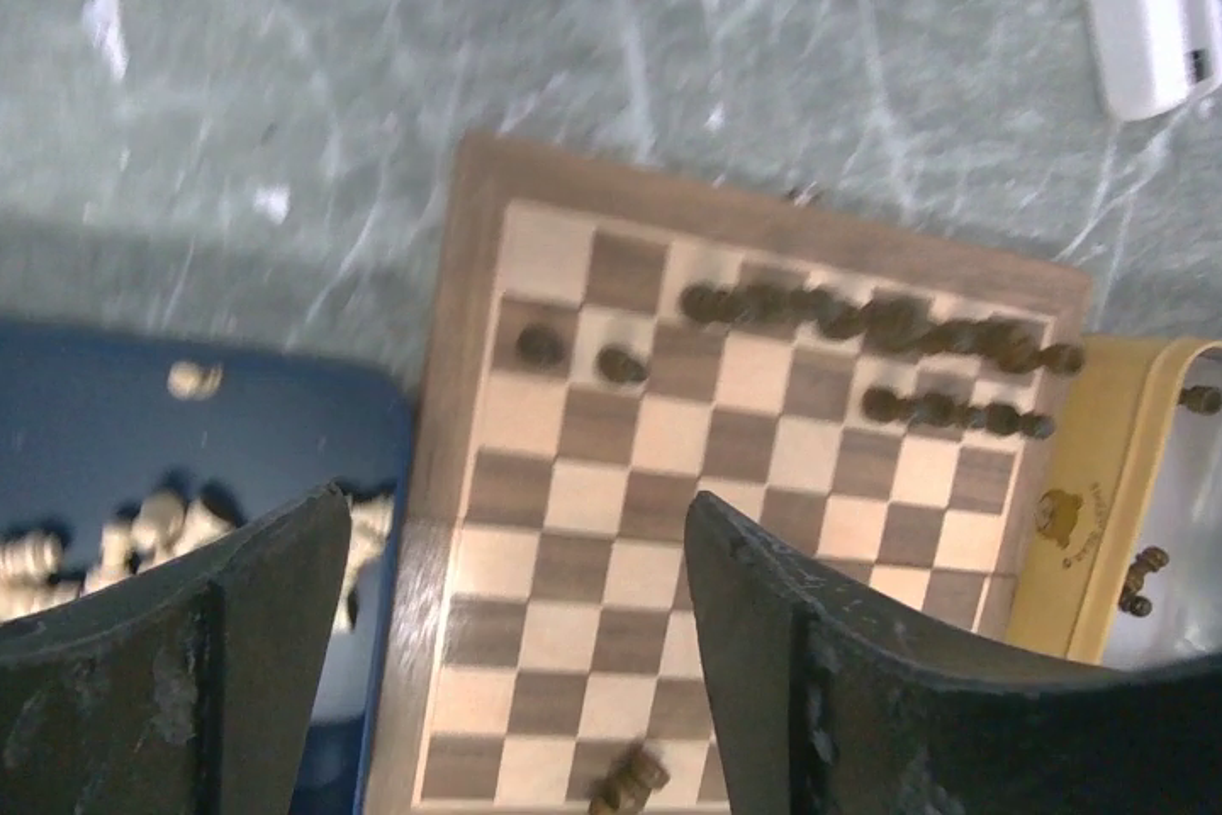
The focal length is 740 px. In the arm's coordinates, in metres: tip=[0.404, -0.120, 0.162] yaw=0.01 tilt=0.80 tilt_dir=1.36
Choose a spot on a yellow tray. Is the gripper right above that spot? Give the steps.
Yellow tray: at (1114, 423)
Going straight down, the gripper lands at: (454, 419)
Offset right in the picture: about 0.295 m
Offset up in the picture: about -0.005 m
Picture right, in the arm's axes = (cos(yaw), sin(yaw)) = (cos(0.01), sin(0.01)) = (1.000, 0.010)
Picture up, in the arm's axes = (-sin(yaw), cos(yaw)) = (-0.010, 1.000)
Move = offset right * picture right + offset up * picture up = 0.295 * (1.000, 0.010) + (-0.005) * (-0.010, 1.000) = (0.295, -0.002) m
New position = tip + move = (0.404, -0.120) + (0.295, -0.002) = (0.699, -0.122) m
Distance to move = sqrt(0.295^2 + (-0.002)^2) = 0.295 m
Lined up (within 0.02 m)? 0.295 >= 0.02, so no
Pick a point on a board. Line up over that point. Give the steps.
Board: at (543, 666)
Going straight down, the gripper lands at: (454, 419)
Offset right in the picture: about 0.037 m
Offset up in the picture: about -0.102 m
Picture right, in the arm's axes = (cos(yaw), sin(yaw)) = (cos(0.01), sin(0.01)) = (1.000, 0.010)
Picture up, in the arm's axes = (-sin(yaw), cos(yaw)) = (-0.010, 1.000)
Move = offset right * picture right + offset up * picture up = 0.037 * (1.000, 0.010) + (-0.102) * (-0.010, 1.000) = (0.038, -0.102) m
New position = tip + move = (0.404, -0.120) + (0.038, -0.102) = (0.442, -0.222) m
Distance to move = sqrt(0.038^2 + (-0.102)^2) = 0.109 m
Already lined up (within 0.02 m)? 0.109 >= 0.02, so no
